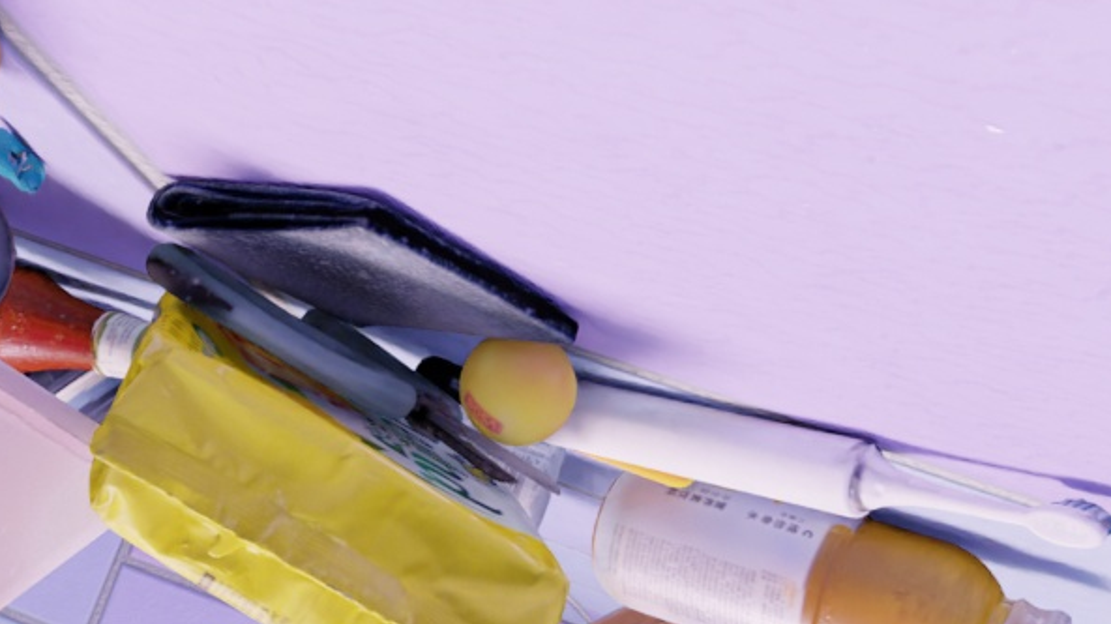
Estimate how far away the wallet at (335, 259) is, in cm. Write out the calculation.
Edges: (171, 180), (572, 341)
True size across the view ~ 14.0 cm
Size in pixels = sqrt((572 - 171)**2 + (341 - 180)**2) = 432 px
Focal length ~ 1720 px
Depth = focal length * true size / size in pixels = 1720 * 14.0 / 432 = 55.7 cm
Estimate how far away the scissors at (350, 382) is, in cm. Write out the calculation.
Edges: (146, 260), (554, 484)
True size across the view ~ 16.9 cm
Size in pixels = sqrt((554 - 146)**2 + (484 - 260)**2) = 465 px
Depth = focal length * true size / size in pixels = 1720 * 16.9 / 465 = 62.5 cm
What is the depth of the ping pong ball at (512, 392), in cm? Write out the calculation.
Edges: (459, 391), (578, 391)
True size across the view ~ 4.1 cm
Size in pixels = 578 - 459 = 119 px
Depth = focal length * true size / size in pixels = 1720 * 4.1 / 119 = 59.3 cm
